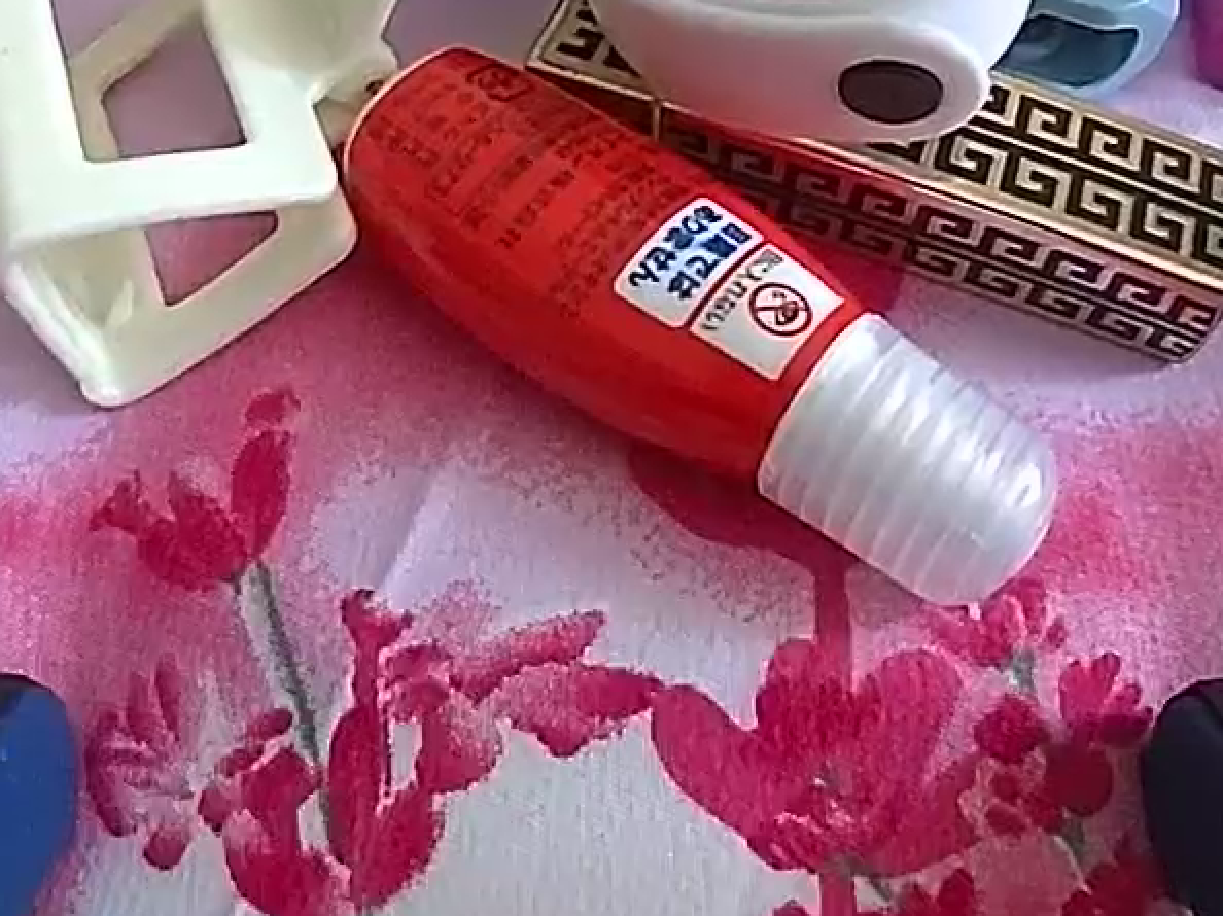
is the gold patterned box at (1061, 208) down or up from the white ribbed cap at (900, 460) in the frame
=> Up.
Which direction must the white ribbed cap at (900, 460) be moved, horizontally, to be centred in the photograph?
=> Left.
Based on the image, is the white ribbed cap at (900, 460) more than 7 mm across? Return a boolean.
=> True
